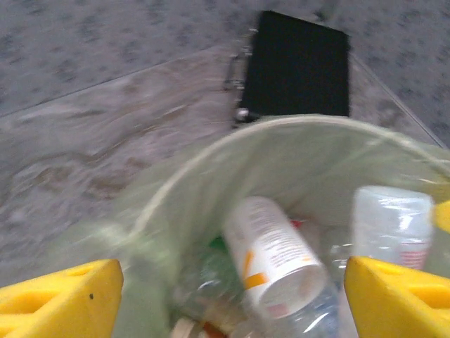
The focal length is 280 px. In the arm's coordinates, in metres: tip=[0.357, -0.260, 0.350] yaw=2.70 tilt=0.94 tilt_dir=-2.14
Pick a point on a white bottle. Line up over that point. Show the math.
White bottle: at (391, 222)
Where the gripper would land: (193, 305)
Offset right in the image ≈ 0.124 m
Offset up in the image ≈ 0.044 m
Image right, in the arm's axes = (cos(yaw), sin(yaw)) = (cos(2.70), sin(2.70)) = (-0.904, 0.427)
Image up, in the arm's axes = (-sin(yaw), cos(yaw)) = (-0.427, -0.904)
Move = offset right · image right + offset up · image up = 0.124 · (-0.904, 0.427) + 0.044 · (-0.427, -0.904) = (-0.131, 0.013) m
New position = tip + move = (0.357, -0.260) + (-0.131, 0.013) = (0.226, -0.247) m
Distance to move = √((-0.131)² + 0.013²) = 0.132 m
Lined up before the move (within 0.02 m)? 0.132 ≥ 0.02, so no
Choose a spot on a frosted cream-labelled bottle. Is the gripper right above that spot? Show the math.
Frosted cream-labelled bottle: at (282, 274)
Where the gripper would land: (193, 305)
Offset right in the image ≈ 0.059 m
Offset up in the image ≈ 0.016 m
Image right, in the arm's axes = (cos(yaw), sin(yaw)) = (cos(2.70), sin(2.70)) = (-0.904, 0.427)
Image up, in the arm's axes = (-sin(yaw), cos(yaw)) = (-0.427, -0.904)
Move = offset right · image right + offset up · image up = 0.059 · (-0.904, 0.427) + 0.016 · (-0.427, -0.904) = (-0.060, 0.011) m
New position = tip + move = (0.357, -0.260) + (-0.060, 0.011) = (0.297, -0.249) m
Distance to move = √((-0.060)² + 0.011²) = 0.061 m
Lined up (within 0.02 m)? 0.061 ≥ 0.02, so no
